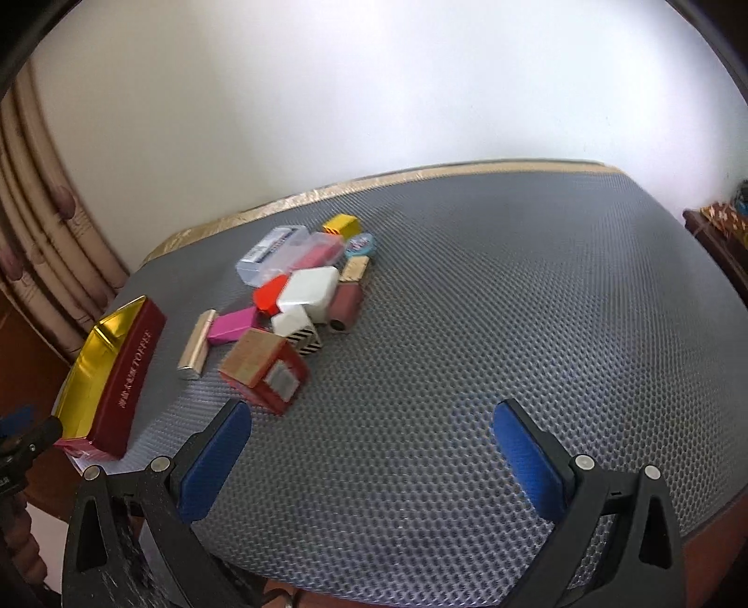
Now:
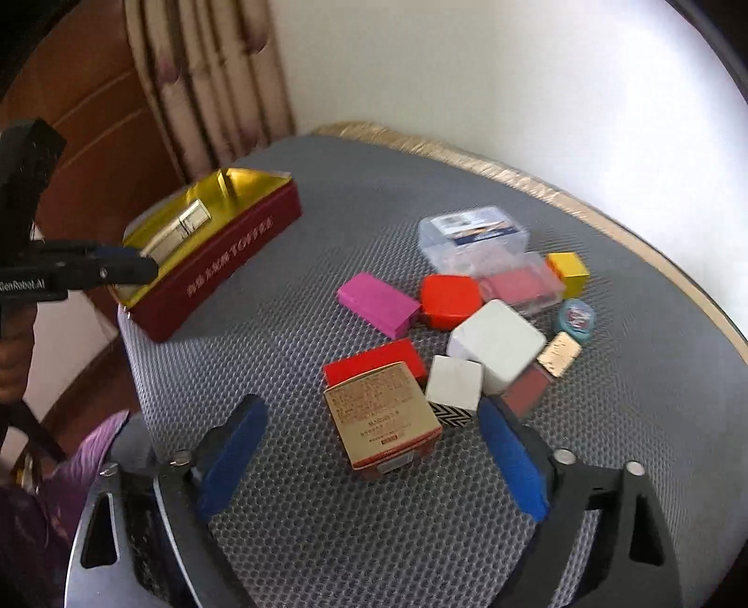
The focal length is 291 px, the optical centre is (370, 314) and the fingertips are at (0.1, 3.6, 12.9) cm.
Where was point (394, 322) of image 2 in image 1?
[246, 325]
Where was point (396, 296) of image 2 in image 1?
[241, 313]
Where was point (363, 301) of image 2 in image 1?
[225, 330]
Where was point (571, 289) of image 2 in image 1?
[348, 234]
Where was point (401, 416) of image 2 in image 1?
[261, 347]
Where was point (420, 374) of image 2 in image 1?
[268, 331]
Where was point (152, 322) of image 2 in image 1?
[111, 439]
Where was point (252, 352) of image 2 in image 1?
[183, 408]
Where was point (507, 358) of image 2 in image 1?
[315, 291]
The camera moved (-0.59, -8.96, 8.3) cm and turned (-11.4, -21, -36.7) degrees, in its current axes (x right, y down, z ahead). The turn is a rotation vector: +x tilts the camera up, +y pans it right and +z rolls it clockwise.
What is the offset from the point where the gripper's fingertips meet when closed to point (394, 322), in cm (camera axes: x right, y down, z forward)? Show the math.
Match in image 1: (246, 325)
Lens distortion: small
With the camera's turn undone = (246, 325) rotated by (11.4, 21, 36.7) degrees = (386, 230)
Disparity in y = 230 - 322 = -92 px
Pixels from centre = 230 - 314 = -84 px
Depth = (focal length * move down - pixels from centre * move ahead) / disparity = (291 * (-8.96) - (-84) * 8.3) / (-92) = (-2607.36 - (-697.2)) / (-92) = -1910.16 / (-92) = 20.8 cm
Right of the camera = (x - centre x) * depth / focal length = (394 - 370) * 20.8 / 291 = 1.7 cm
Down from the camera = (y - centre y) * depth / focal length = (322 - 314) * 20.8 / 291 = 0.6 cm
Offset = (right, down, depth) - fingertips = (1.7, 0.6, 20.8) - (0.1, 3.6, 12.9) = (1.6, -3.0, 7.9) cm
Between the fingers? no
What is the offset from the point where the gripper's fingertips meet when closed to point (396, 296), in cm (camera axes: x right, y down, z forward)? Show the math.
Match in image 1: (241, 313)
Lens distortion: too large to triangulate
Depth ~ 21.5 cm
Right of the camera = (x - centre x) * depth / focal length = (396 - 370) * 21.5 / 291 = 1.9 cm
Down from the camera = (y - centre y) * depth / focal length = (296 - 314) * 21.5 / 291 = -1.3 cm
Offset = (right, down, depth) - fingertips = (1.9, -1.3, 21.5) - (0.1, 3.6, 12.9) = (1.8, -4.9, 8.6) cm
Between the fingers? no
